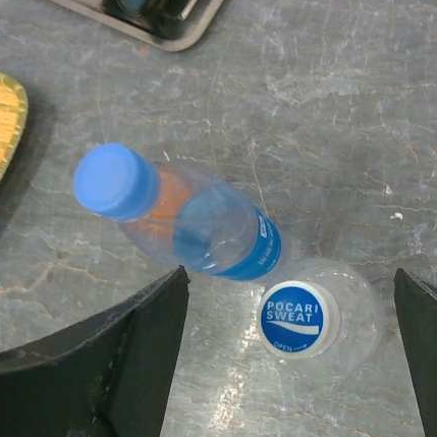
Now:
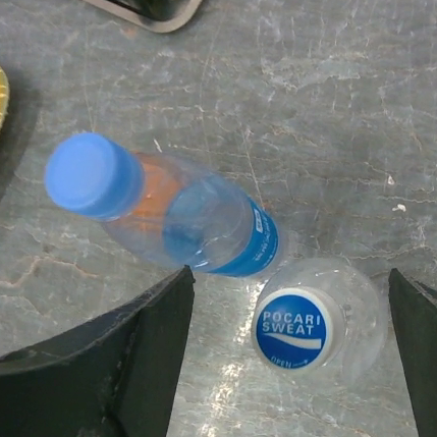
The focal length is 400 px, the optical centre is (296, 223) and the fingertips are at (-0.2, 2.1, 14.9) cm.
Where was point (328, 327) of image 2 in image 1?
[325, 315]
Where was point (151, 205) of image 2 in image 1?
[164, 209]
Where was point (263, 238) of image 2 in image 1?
[267, 243]
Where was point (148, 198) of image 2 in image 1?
[162, 202]
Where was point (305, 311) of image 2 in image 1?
[305, 301]
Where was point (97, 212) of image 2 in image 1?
[119, 214]
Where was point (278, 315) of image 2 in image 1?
[281, 304]
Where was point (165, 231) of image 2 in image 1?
[175, 235]
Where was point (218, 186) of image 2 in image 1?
[226, 194]
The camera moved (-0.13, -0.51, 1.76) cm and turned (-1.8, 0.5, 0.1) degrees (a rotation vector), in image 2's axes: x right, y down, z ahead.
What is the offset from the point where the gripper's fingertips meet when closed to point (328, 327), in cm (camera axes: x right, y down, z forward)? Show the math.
Match in image 1: (325, 315)
Lens distortion: small
Without the rotation = (325, 315) rotated by (1.8, -0.5, -0.1) degrees = (321, 302)
Shift in y = 302 - 327 = -25 px
Pixels from centre = 302 - 223 = 79 px
Depth = (focal length × move down - pixels from centre × move ahead) / shift = (400 × (-0.51) - 79 × 1.76) / (-25) = (-204 - 139.04) / (-25) = -343.04 / (-25) = 13.7 cm
Right of the camera = (x - centre x) × depth / focal length = (328 - 296) × 13.7 / 400 = 1.1 cm
Down from the camera = (y - centre y) × depth / focal length = (327 - 223) × 13.7 / 400 = 3.6 cm
Offset = (right, down, depth) - fingertips = (1.1, 3.6, 13.7) - (-0.2, 2.1, 14.9) = (1.3, 1.5, -1.2) cm
Between the fingers? yes
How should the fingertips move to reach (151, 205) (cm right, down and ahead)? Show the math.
Match in image 1: (164, 209)
Lens distortion: small
Without the rotation = (164, 209) rotated by (1.8, -0.5, -0.1) degrees = (160, 197)
Shift in x = 160 - 151 = 9 px, too small to triangulate
Depth ≈ 17.5 cm
Right of the camera = (x - centre x) × depth / focal length = (151 - 296) × 17.5 / 400 = -6.3 cm
Down from the camera = (y - centre y) × depth / focal length = (205 - 223) × 17.5 / 400 = -0.8 cm
Offset = (right, down, depth) - fingertips = (-6.3, -0.8, 17.5) - (-0.2, 2.1, 14.9) = (-6.1, -2.9, 2.6) cm
Between the fingers? no
